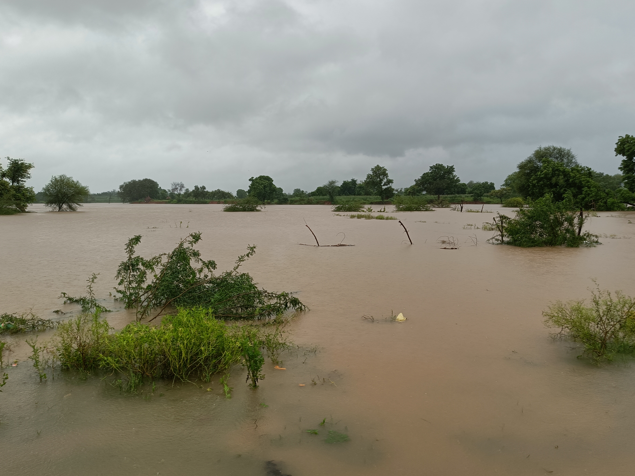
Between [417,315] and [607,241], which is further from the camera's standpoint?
[607,241]

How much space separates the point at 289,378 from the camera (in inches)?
166

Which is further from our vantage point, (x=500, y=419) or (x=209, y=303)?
(x=209, y=303)

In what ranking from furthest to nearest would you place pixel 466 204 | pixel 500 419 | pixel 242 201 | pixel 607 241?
pixel 466 204, pixel 242 201, pixel 607 241, pixel 500 419

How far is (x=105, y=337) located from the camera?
4355 millimetres

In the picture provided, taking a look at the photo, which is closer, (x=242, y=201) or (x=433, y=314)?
(x=433, y=314)

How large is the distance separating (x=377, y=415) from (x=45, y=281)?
25.9 ft

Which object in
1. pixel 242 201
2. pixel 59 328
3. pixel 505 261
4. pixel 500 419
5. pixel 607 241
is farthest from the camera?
pixel 242 201

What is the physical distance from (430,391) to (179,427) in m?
2.29

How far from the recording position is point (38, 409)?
3597mm

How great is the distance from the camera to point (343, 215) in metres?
38.5

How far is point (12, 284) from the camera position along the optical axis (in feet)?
26.8

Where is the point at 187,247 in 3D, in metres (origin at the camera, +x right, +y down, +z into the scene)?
(-2.25, 0.17, 7.08)

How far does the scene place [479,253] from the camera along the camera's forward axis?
1253cm

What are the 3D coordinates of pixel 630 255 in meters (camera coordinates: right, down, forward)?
(9.09, 0.51, 11.67)

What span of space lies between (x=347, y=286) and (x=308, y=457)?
17.4ft

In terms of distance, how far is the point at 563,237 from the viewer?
44.5ft

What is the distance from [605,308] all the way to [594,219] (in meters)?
26.6

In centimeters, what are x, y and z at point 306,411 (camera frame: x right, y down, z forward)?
(-10, 152, 358)

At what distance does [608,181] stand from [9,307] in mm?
83907

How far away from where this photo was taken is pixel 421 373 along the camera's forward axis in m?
4.28

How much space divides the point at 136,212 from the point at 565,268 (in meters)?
44.2

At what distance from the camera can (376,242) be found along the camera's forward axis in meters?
15.8
